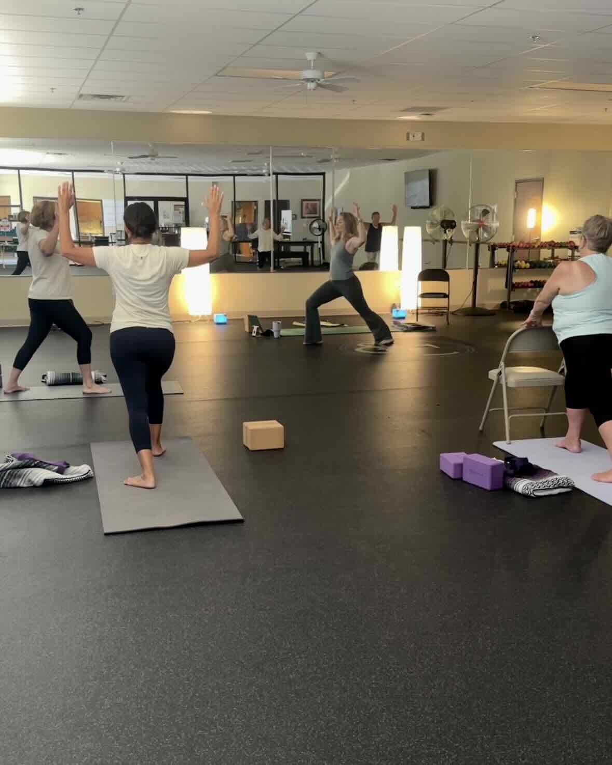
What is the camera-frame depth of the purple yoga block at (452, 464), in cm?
419.9
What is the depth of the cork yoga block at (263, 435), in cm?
473.4
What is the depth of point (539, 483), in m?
3.932
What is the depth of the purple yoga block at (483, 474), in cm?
402.3
